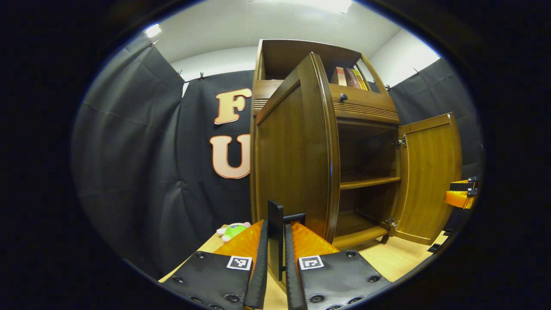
Which of these two is further from the camera: pixel (375, 117), pixel (308, 237)?
Pixel (375, 117).
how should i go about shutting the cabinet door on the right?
push it gently from its outer face and swing it round on its hinges until it's closed.
How far is pixel (250, 230) from where the picture was taken, in cm?
10.8 cm.
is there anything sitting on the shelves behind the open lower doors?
no, those shelves look empty.
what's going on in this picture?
a fisheye view from a gripper shows a wooden cabinet with its doors open, in front of dark curtains with big letters on them.
From where this photo was taken, how far away is the green plush toy at (232, 230), in cm?
53.4 cm.
Estimate depth: pixel (175, 237). [cm]
57.1 cm.
